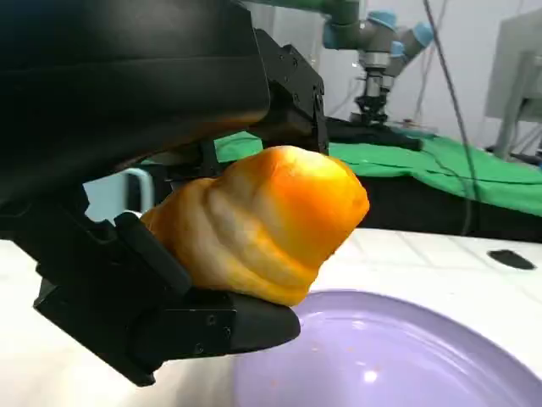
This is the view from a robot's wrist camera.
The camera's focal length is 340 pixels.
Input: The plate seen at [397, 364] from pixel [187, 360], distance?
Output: 15.1 cm
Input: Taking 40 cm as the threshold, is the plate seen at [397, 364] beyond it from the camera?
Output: nope
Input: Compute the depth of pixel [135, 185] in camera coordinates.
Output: 36.8 cm
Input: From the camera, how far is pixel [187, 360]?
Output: 23.1 cm
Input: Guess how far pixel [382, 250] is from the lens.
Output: 45.7 cm
